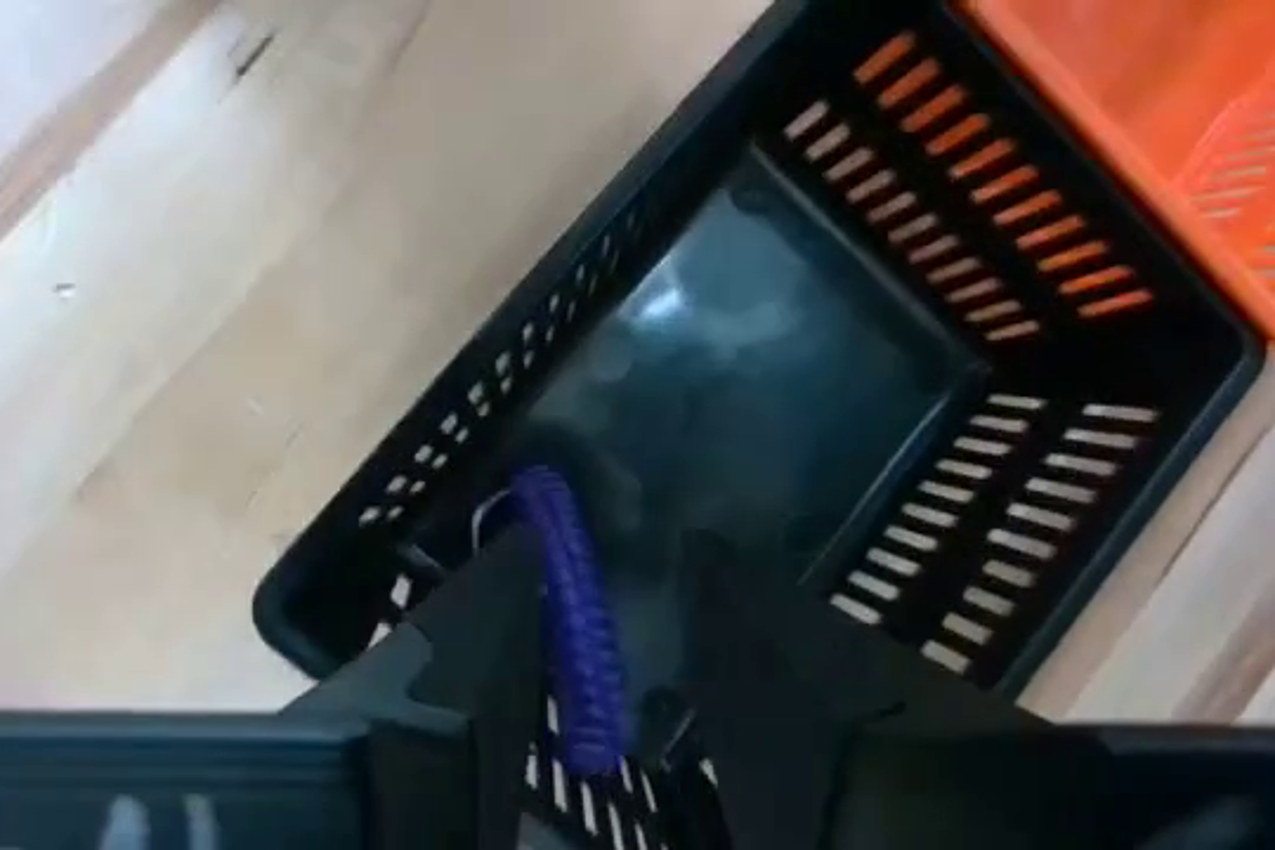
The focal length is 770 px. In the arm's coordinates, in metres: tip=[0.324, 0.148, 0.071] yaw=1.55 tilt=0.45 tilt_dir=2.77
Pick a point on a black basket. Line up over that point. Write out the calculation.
Black basket: at (785, 376)
Going straight down, the gripper lands at: (557, 538)
Gap right in the picture ≈ 0.051 m
Gap up in the picture ≈ 0.036 m
Picture right, in the arm's axes = (cos(yaw), sin(yaw)) = (cos(1.55), sin(1.55)) = (0.021, 1.000)
Picture up, in the arm's axes = (-sin(yaw), cos(yaw)) = (-1.000, 0.021)
Move = gap right * picture right + gap up * picture up = 0.051 * (0.021, 1.000) + 0.036 * (-1.000, 0.021) = (-0.035, 0.052) m
New position = tip + move = (0.324, 0.148) + (-0.035, 0.052) = (0.289, 0.200) m
Distance to move = sqrt((-0.035)^2 + 0.052^2) = 0.063 m
Lined up to begin with (within 0.02 m)? 0.063 >= 0.02, so no
